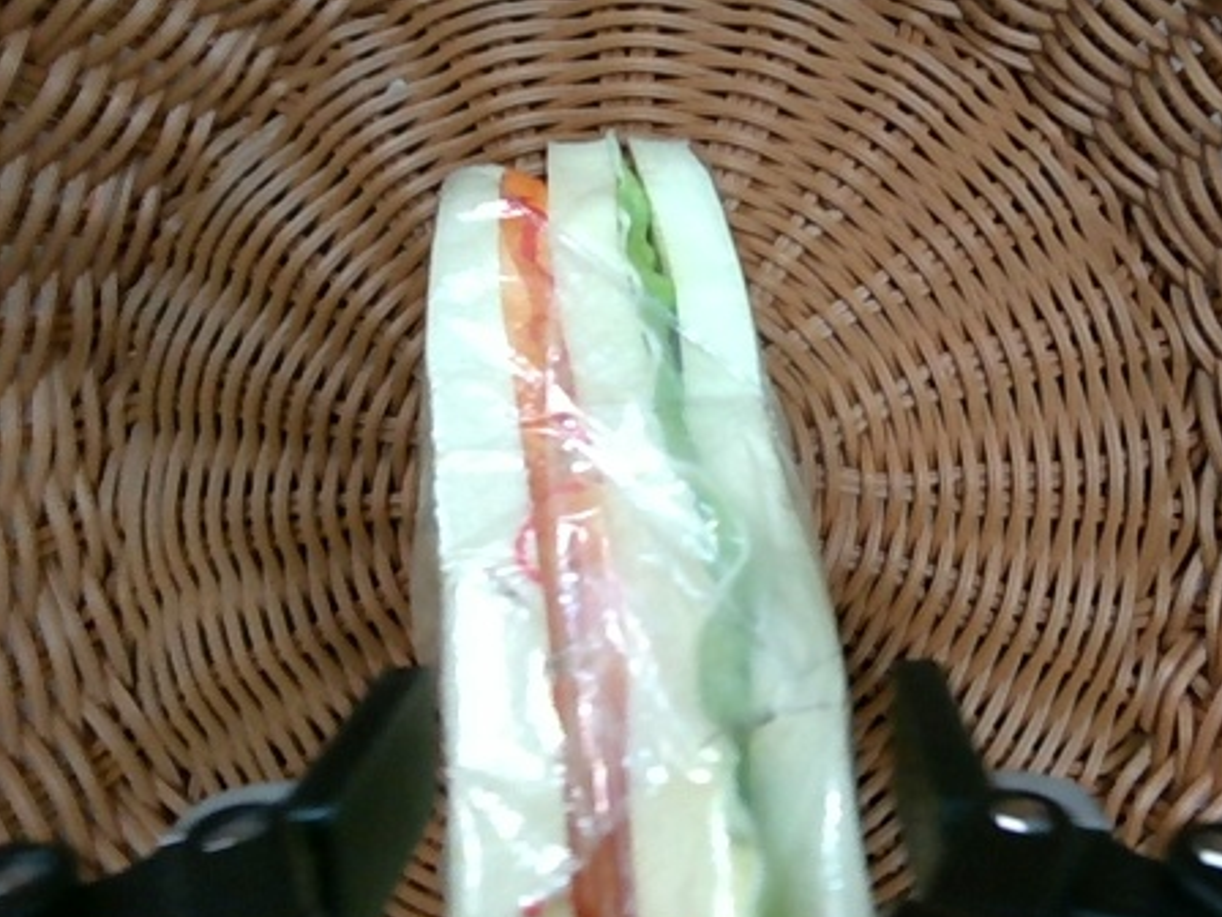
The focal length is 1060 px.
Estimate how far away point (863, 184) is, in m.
0.21
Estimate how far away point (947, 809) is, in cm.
11.5
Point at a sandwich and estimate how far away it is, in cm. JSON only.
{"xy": [628, 571], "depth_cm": 13.6}
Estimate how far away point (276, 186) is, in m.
0.21
